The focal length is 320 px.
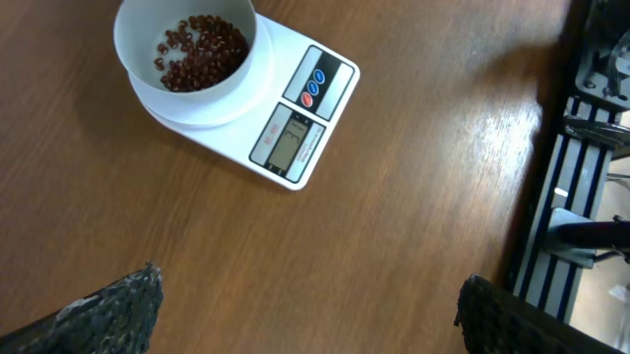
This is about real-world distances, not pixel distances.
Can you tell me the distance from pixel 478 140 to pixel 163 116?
0.330 m

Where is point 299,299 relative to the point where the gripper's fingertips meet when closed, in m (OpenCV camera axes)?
(-0.015, 0.087, 0.221)

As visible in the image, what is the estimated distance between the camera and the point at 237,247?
1.059 feet

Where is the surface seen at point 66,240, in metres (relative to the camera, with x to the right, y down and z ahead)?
(-0.251, 0.063, 0.318)

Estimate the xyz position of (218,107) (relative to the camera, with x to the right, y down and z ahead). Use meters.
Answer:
(-0.093, -0.067, 0.306)

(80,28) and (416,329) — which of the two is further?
(80,28)

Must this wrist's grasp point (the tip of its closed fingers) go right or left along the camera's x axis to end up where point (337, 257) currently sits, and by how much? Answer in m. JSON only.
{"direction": "right", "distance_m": 0.023}

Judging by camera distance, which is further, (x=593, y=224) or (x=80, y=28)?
(x=80, y=28)

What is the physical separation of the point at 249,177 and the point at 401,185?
16.1 cm

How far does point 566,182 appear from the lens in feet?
1.090

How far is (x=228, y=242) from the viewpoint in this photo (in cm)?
32.3

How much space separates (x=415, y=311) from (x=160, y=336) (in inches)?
9.86

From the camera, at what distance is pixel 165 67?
308 mm

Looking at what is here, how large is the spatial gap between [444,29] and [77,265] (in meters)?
0.474

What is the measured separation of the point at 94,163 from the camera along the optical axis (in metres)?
0.333

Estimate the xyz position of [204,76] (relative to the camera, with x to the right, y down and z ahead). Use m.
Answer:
(-0.106, -0.097, 0.303)

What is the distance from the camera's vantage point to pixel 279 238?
32.6 cm

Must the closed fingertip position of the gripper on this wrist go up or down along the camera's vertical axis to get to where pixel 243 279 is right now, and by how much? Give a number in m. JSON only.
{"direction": "down", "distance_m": 0.068}

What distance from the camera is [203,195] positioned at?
0.331 metres

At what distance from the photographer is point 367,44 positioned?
0.368 metres

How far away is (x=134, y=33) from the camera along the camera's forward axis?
0.284m

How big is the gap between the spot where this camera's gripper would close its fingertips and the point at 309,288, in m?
0.236

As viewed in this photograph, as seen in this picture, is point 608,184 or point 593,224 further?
point 608,184

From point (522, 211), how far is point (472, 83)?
0.153m

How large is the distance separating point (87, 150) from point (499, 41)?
1.577ft
